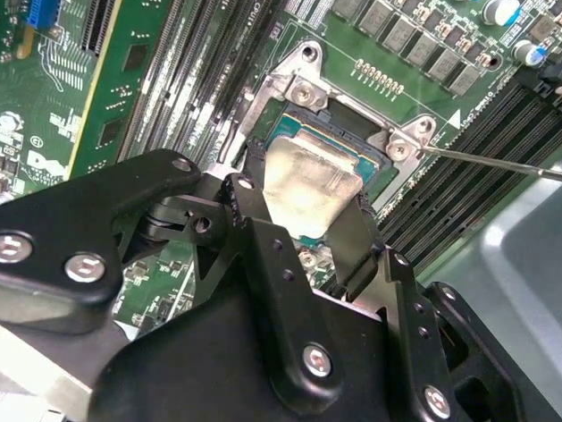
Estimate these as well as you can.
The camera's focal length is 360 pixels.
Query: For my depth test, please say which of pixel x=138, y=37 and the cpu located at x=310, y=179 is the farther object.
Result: cpu located at x=310, y=179
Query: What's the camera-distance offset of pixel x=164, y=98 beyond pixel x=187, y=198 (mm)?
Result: 37
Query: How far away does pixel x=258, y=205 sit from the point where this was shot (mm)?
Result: 105
